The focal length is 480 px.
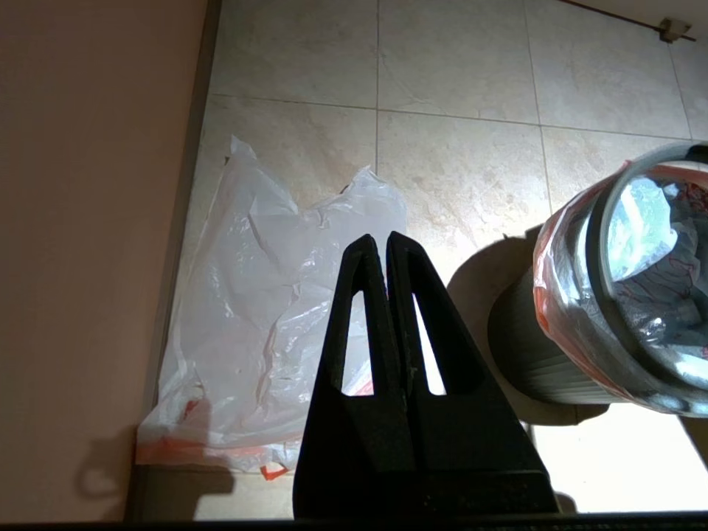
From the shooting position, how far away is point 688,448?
73.1cm

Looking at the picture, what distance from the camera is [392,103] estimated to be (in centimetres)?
87.6

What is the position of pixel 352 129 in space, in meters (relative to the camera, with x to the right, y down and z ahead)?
(-0.005, -0.235, 0.842)

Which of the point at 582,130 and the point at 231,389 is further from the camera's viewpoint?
the point at 582,130

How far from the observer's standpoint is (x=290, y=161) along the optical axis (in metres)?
0.796

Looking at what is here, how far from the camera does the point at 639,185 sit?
0.523m

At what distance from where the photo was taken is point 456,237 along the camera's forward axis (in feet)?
2.617

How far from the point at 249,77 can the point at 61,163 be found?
577 mm

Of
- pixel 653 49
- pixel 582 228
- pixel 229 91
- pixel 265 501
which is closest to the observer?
pixel 582 228

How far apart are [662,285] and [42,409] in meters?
0.586

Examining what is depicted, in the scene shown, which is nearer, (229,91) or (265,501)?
(265,501)

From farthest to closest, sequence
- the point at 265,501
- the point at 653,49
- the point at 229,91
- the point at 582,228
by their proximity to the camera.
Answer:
the point at 653,49 → the point at 229,91 → the point at 265,501 → the point at 582,228

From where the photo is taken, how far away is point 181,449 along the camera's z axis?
1.785 ft

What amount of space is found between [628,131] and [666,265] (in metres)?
0.507

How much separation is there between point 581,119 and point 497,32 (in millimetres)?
245

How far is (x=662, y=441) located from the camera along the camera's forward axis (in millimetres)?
729

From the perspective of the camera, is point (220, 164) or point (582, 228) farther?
point (220, 164)

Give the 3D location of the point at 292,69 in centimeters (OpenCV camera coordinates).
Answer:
(-11.3, -35.0, 86.5)

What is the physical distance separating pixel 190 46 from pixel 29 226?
49.4 centimetres

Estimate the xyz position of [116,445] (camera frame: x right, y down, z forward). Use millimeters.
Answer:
(-242, 183, 478)

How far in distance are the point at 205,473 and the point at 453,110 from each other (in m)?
0.724

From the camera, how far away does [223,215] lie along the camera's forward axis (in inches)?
22.70

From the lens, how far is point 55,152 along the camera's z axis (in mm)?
317
